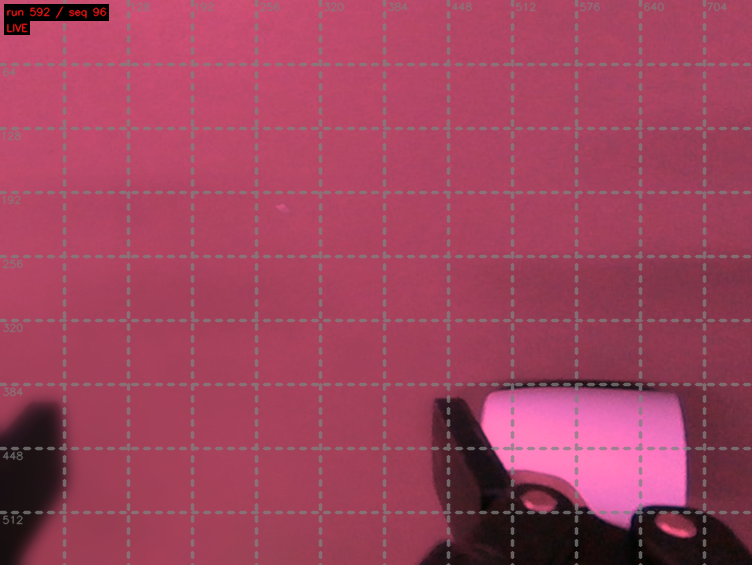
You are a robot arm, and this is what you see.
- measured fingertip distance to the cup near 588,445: 29 cm
